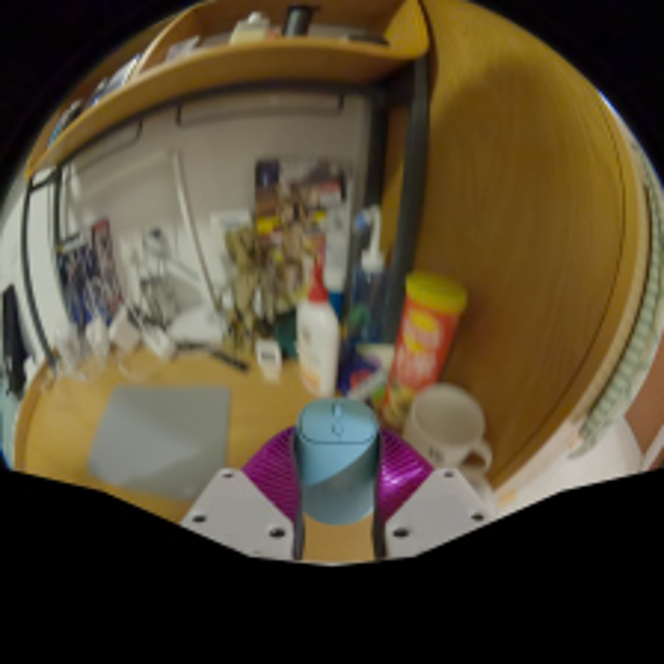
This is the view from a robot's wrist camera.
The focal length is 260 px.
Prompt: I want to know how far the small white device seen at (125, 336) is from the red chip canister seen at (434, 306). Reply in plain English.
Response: The Euclidean distance from the small white device seen at (125, 336) to the red chip canister seen at (434, 306) measures 23.3 in.

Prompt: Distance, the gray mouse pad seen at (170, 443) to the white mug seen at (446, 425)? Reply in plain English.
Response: The white mug seen at (446, 425) lies at a distance from the gray mouse pad seen at (170, 443) of about 15.2 in.

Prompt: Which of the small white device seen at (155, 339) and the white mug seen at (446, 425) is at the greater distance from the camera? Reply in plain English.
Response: Of the small white device seen at (155, 339) and the white mug seen at (446, 425), the more distant from the viewpoint is the small white device.

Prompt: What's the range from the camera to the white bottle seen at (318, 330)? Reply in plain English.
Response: The camera depth at the white bottle seen at (318, 330) is 13.5 in.

